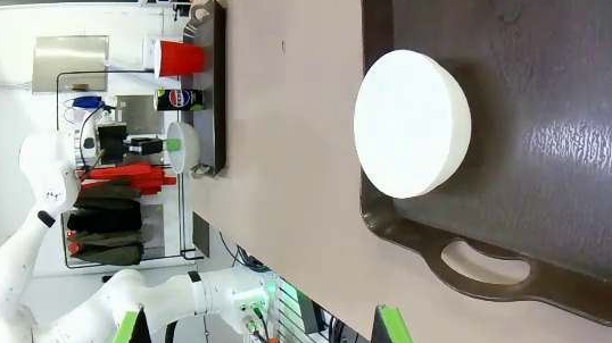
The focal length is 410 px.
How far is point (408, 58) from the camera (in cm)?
27.5
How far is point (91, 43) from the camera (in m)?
3.803
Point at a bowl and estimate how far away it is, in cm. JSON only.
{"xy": [412, 123], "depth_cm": 28.3}
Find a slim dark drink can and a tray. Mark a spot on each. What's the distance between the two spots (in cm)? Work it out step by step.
Slim dark drink can: at (166, 100), depth ≈ 92.7 cm
Tray: at (520, 30), depth ≈ 23.0 cm
Difference across the image ≈ 40.1 cm
Depth difference = 92.7 - 23.0 = 69.7 cm
Total distance = √(difference across the image² + depth difference²) = √(40.1² + 69.7²) = 80.4 cm
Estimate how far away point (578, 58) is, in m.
0.191
